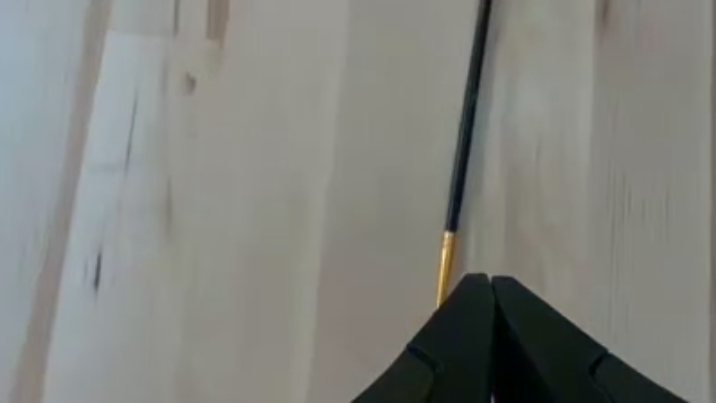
camera to the point at (285, 0) distance pls
In metres, please. No need to be exact.
Answer:
about 0.22 m
Let me know the depth of the brush at (470, 99). In metres, please. No need to be exact.
Answer:
about 0.21 m
Taking 0.31 m as the threshold, is the point at (220, 186) beyond it from the camera? (yes/no)
Answer:
no
What's the camera's distance to the point at (457, 256), in metres? No need to be exact.
Answer:
about 0.20 m
